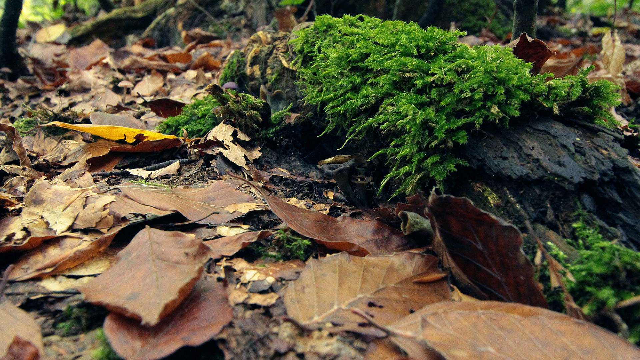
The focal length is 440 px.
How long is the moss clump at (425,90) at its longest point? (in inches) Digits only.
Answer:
6.2
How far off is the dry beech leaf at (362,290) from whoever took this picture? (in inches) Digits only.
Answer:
6.5
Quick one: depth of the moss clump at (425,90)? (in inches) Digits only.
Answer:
8.8
